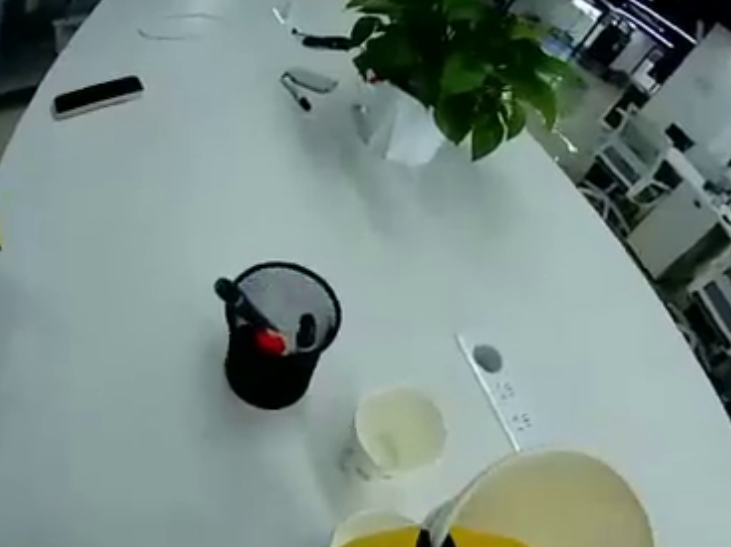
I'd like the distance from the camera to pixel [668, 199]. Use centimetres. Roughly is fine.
241 centimetres
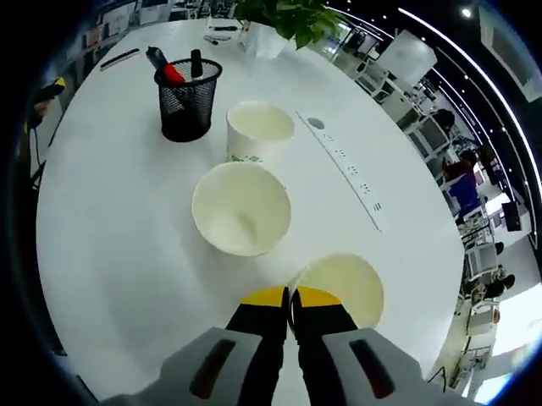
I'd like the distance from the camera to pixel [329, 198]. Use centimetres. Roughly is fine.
26 centimetres
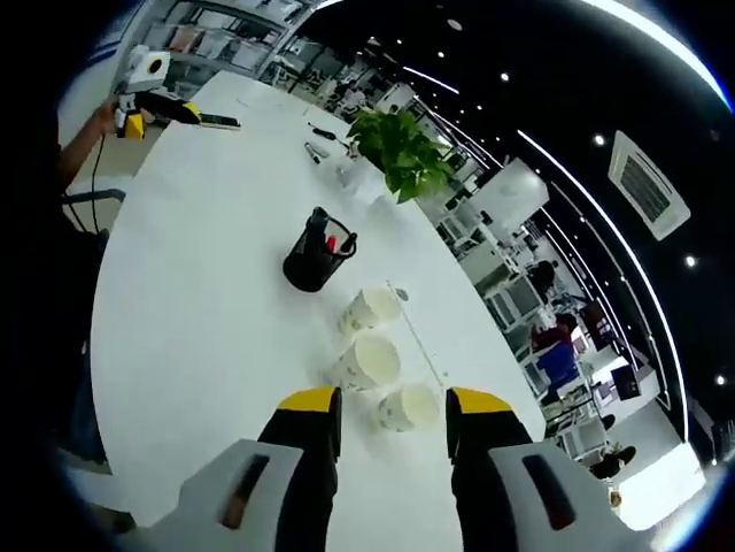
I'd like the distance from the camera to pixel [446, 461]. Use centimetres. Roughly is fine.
35 centimetres
